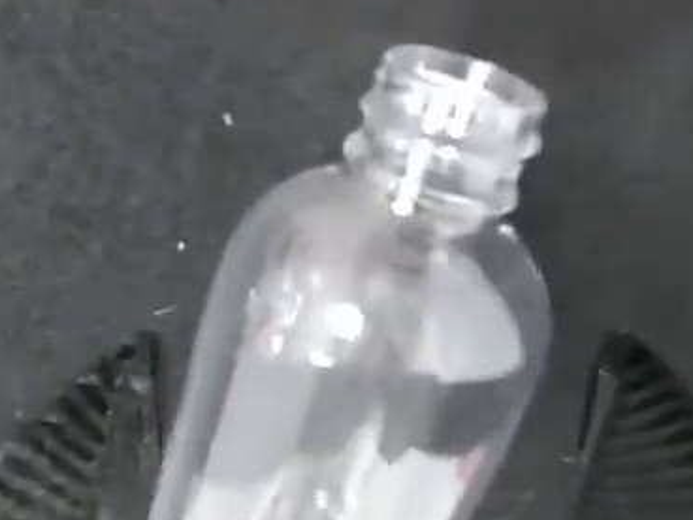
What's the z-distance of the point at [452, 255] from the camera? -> 0.114 meters
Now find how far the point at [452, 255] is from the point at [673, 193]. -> 0.035 meters
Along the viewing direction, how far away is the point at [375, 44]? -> 0.113 meters
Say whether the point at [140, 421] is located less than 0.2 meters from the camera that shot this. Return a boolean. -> True
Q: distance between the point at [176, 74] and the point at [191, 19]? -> 0.008 meters
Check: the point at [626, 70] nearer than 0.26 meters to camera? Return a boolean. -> True
